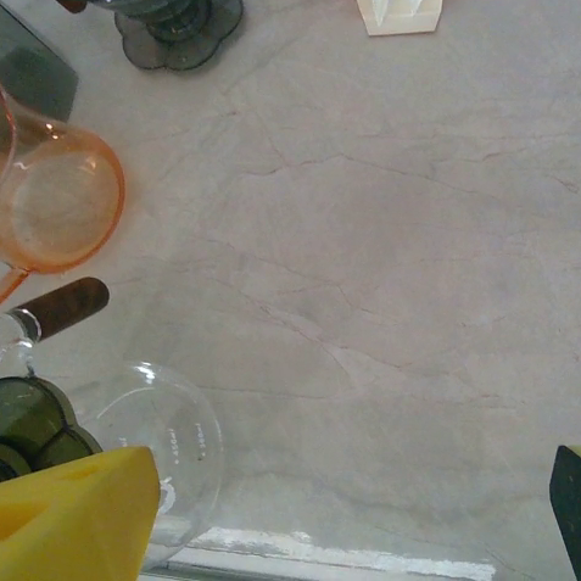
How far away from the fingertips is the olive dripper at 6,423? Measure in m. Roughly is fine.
That's about 0.16 m.

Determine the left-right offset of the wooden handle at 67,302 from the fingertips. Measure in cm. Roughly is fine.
Should be 15 cm to the left.

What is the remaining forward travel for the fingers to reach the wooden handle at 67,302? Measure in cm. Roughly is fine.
That'd be 15 cm.

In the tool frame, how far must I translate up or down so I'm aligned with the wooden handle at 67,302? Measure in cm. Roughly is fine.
Move the gripper 4 cm down.

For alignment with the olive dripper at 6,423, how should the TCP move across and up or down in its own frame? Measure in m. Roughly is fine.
Go 0.13 m to the left and 0.05 m down.

